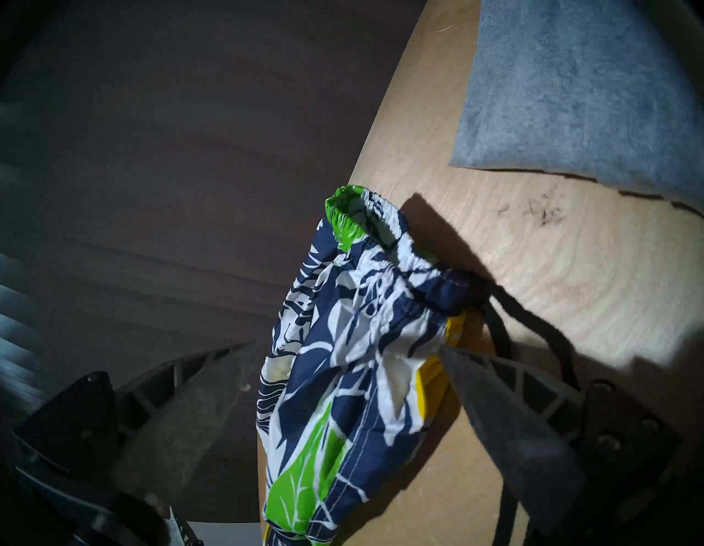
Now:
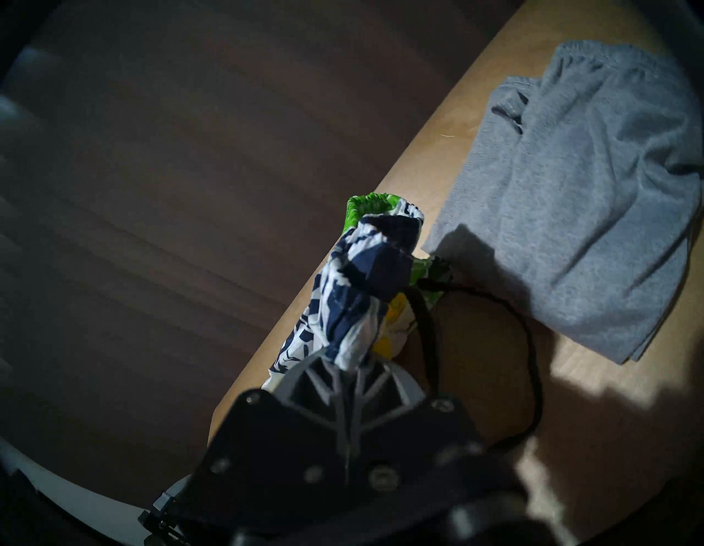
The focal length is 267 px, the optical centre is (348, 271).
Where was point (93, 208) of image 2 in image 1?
[93, 239]
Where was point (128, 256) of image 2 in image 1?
[140, 277]
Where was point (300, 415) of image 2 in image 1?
on the gripper
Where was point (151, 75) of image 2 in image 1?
[113, 89]
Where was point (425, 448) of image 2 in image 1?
on the gripper
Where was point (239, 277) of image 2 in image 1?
[256, 273]
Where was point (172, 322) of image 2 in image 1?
[201, 333]
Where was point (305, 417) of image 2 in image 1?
on the gripper
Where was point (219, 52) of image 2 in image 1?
[174, 43]
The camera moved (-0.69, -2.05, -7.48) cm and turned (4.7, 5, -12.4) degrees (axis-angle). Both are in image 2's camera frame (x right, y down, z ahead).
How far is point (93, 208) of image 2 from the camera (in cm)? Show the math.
In image 1: (93, 239)
Lens distortion: too large to triangulate
Depth ≈ 81.1 cm
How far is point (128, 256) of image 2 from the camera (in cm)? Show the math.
In image 1: (140, 277)
Lens distortion: too large to triangulate
Depth ≈ 92.7 cm
